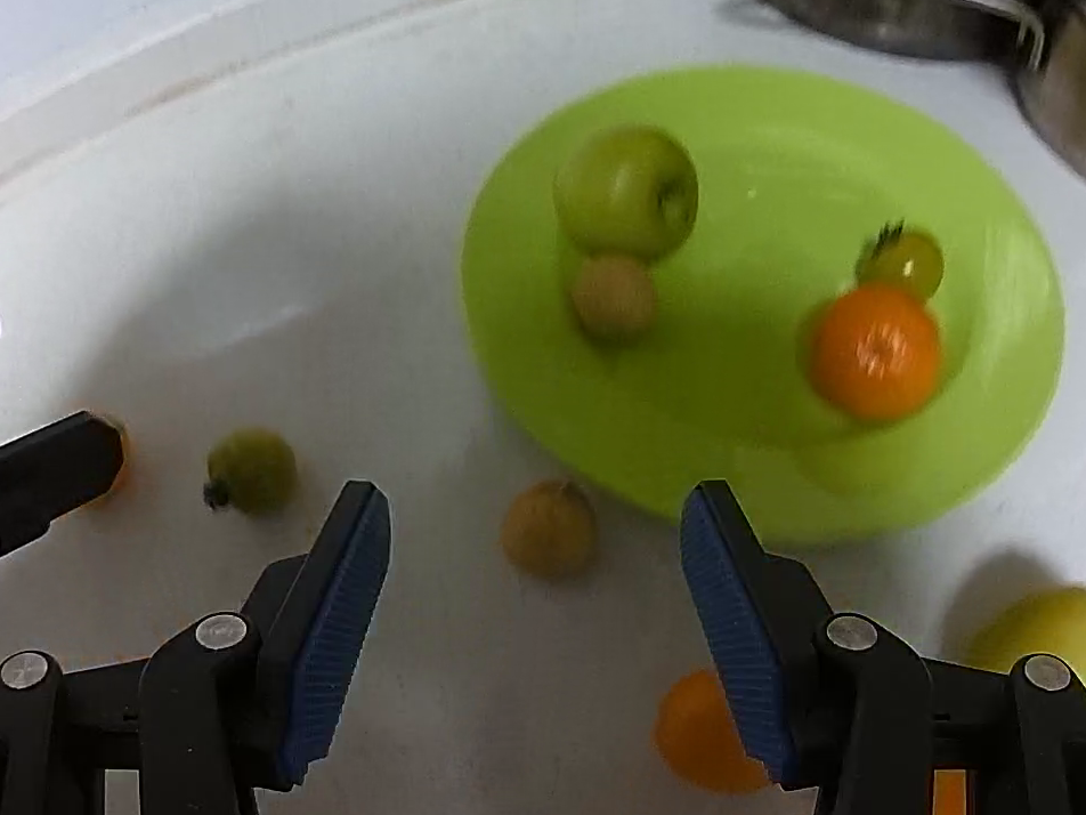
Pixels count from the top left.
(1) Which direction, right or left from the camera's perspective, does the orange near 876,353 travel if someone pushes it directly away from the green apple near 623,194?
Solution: right
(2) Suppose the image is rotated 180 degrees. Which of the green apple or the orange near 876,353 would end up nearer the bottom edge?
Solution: the green apple
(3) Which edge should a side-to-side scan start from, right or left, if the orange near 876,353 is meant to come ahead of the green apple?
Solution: right
